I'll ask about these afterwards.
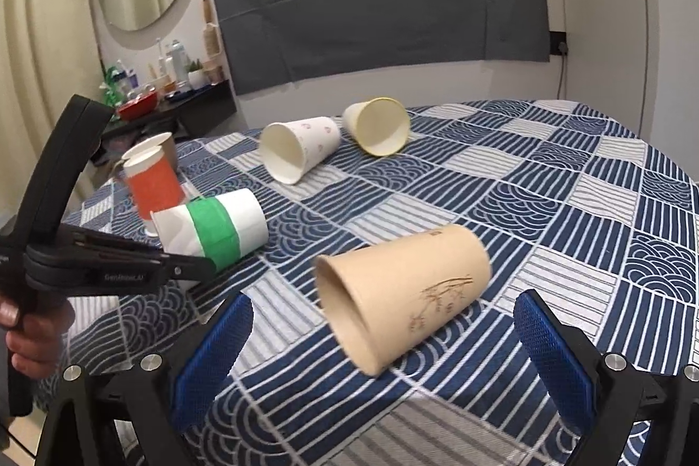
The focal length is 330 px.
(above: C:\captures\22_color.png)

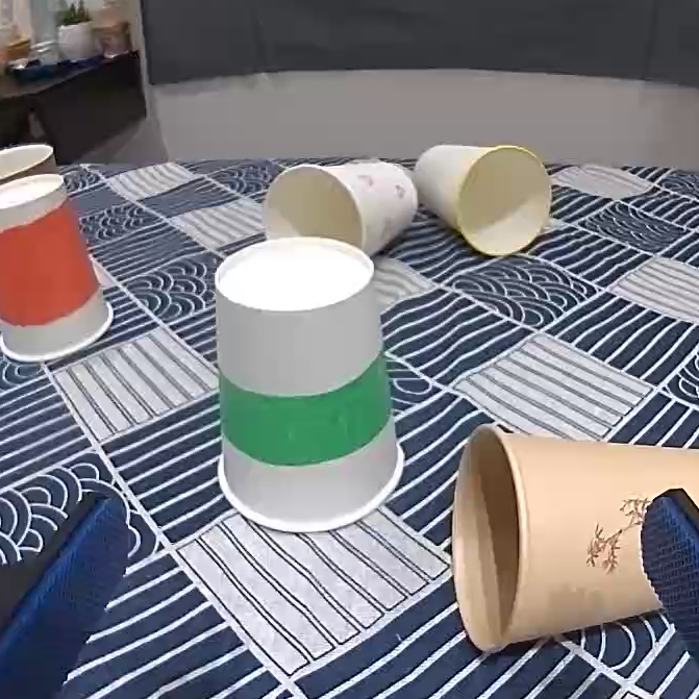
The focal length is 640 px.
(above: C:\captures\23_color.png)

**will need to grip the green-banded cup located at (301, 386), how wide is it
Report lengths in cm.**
5.9 cm

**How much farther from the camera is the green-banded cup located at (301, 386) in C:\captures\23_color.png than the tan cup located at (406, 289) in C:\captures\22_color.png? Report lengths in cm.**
5.3 cm

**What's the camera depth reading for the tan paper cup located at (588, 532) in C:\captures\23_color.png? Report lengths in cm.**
15.7 cm

